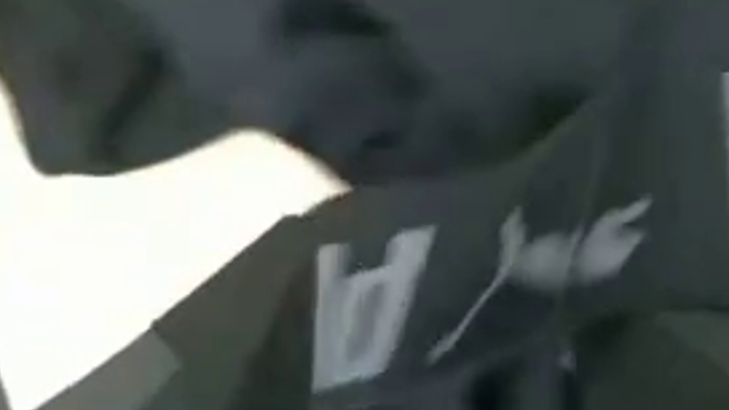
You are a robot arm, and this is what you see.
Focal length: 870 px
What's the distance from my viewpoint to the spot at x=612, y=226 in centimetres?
10.0 cm.
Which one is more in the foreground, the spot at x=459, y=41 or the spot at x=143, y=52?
The spot at x=459, y=41.
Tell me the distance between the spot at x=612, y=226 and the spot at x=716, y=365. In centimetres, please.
3.0 cm.
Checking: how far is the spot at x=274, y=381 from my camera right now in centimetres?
7.8 cm.
